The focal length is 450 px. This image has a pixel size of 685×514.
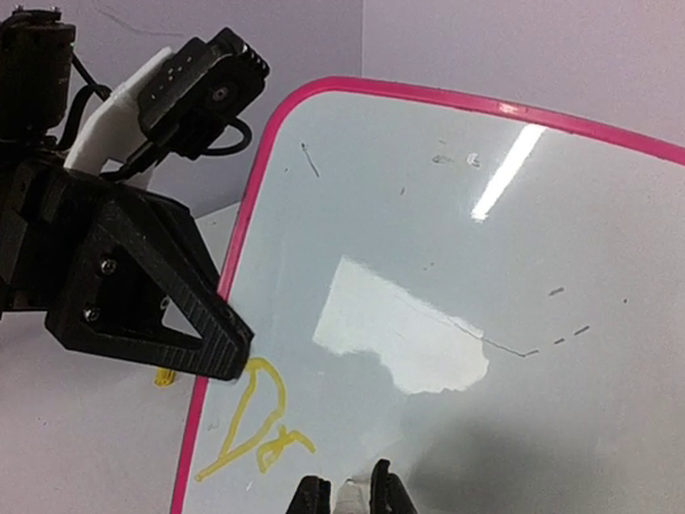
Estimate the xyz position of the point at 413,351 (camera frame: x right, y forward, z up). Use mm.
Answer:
(22, 138, -29)

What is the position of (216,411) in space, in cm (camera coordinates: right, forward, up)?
(-4.9, 16.4, -6.0)

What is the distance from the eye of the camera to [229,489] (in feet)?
0.52

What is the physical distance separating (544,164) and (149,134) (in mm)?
149

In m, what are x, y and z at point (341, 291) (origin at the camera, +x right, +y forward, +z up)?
(0.000, 0.149, -0.011)

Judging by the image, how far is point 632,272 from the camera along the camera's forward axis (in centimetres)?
11.4

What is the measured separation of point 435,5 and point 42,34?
0.57 metres

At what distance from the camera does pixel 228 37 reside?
0.546ft

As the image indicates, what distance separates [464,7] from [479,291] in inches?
22.47

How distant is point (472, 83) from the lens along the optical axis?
599mm

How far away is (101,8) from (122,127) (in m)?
0.40

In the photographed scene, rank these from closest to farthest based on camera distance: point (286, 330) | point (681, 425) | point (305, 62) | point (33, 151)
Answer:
point (681, 425) → point (286, 330) → point (33, 151) → point (305, 62)

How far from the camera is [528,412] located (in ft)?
0.40

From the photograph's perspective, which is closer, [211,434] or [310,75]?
[211,434]

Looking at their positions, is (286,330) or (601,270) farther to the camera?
(286,330)

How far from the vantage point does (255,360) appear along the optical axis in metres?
0.16

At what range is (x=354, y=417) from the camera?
5.62 inches

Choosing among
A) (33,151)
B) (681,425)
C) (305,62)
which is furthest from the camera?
(305,62)

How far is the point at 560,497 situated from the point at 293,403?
0.312 feet

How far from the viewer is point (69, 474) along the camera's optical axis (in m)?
0.29

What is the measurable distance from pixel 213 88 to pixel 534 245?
0.14m

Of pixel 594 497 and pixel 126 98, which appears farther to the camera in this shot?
pixel 126 98

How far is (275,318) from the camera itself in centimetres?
15.8
